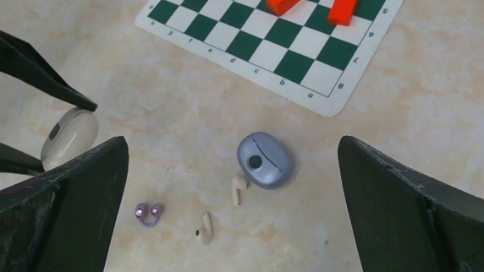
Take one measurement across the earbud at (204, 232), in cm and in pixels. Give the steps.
Real size ≈ 3.0 cm
Opposite edges: (204, 214), (204, 244)
Apparent size = 244 - 214 = 30 px
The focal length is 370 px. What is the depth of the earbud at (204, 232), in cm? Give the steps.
Distance from the camera = focal length * real size / apparent size = 370 * 3.0 / 30 = 37.0 cm
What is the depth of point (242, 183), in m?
0.39
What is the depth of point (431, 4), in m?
0.43
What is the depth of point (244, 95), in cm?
44.2
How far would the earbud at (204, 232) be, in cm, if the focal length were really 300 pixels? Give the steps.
Distance from the camera = focal length * real size / apparent size = 300 * 3.0 / 30 = 30.0 cm
